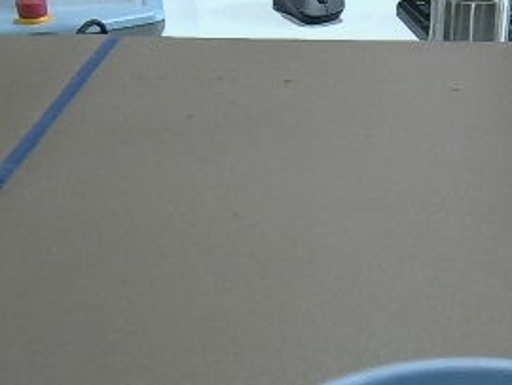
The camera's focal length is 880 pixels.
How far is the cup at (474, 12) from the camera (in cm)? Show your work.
Physical span ~ 5.5 cm
Endpoints: (431, 12), (509, 12)
Span in the image = 509 - 431 = 78 px
Distance = focal length * physical span / span in the image = 880 * 5.5 / 78 = 62.1 cm
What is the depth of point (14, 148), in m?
0.444
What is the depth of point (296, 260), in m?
0.356
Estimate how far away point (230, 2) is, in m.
1.024
